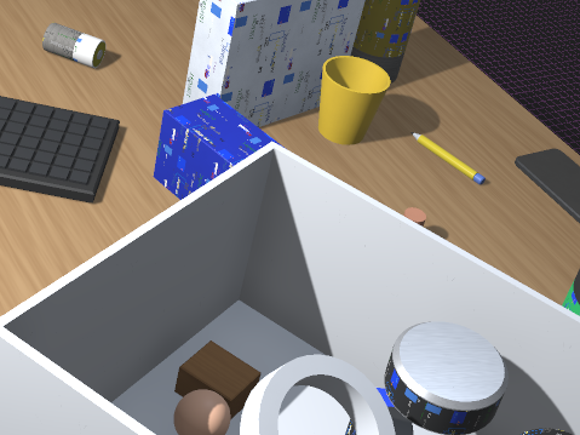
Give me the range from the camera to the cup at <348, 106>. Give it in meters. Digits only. 1.157
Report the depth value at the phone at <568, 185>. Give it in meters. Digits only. 1.210
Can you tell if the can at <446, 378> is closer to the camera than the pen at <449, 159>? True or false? true
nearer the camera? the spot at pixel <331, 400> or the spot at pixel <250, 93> spot at pixel <331, 400>
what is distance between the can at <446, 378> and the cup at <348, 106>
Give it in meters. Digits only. 0.474
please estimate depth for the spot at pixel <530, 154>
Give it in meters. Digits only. 1.247
